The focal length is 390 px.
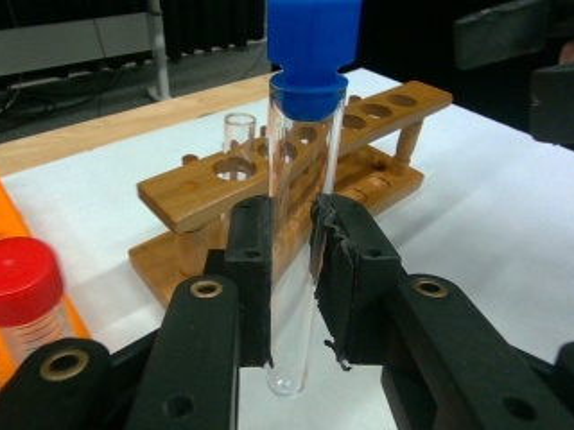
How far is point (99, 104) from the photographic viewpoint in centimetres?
173.3

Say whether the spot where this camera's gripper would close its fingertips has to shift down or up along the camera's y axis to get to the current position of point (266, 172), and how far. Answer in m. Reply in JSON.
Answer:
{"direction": "up", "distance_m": 0.029}

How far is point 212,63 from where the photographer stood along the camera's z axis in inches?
87.96

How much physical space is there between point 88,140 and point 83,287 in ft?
0.738

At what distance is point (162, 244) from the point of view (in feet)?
0.809

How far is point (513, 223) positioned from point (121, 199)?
316 mm

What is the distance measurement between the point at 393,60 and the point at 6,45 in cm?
130.9

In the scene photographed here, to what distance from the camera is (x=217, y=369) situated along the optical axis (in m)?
0.053

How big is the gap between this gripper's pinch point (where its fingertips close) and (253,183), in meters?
0.080

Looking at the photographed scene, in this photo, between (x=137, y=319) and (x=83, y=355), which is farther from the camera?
(x=137, y=319)

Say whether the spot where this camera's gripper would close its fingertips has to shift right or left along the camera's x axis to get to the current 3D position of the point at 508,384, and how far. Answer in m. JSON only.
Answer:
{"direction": "right", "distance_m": 0.027}

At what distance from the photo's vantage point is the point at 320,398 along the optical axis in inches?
7.82

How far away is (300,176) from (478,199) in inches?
12.67

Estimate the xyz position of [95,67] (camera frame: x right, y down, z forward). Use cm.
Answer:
(-99.7, -77.2, 195.2)

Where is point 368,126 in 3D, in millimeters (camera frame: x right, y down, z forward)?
(50, -55, 248)

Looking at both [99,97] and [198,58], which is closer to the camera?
[99,97]

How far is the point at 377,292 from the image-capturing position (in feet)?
0.244

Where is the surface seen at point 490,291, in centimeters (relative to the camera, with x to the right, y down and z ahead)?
(13.4, 5.1, 26.8)

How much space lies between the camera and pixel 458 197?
13.71 inches

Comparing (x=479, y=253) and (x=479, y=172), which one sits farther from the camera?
(x=479, y=172)

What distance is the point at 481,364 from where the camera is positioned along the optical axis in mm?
55

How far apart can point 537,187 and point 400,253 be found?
0.179 meters

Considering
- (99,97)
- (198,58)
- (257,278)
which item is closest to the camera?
(257,278)

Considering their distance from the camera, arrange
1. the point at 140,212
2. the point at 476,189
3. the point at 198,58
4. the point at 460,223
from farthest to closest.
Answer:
1. the point at 198,58
2. the point at 476,189
3. the point at 460,223
4. the point at 140,212

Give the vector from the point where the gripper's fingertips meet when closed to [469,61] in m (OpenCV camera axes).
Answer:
(0.095, -0.089, 0.099)

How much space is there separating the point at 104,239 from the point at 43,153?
17.8 cm

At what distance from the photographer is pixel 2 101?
1.647 metres
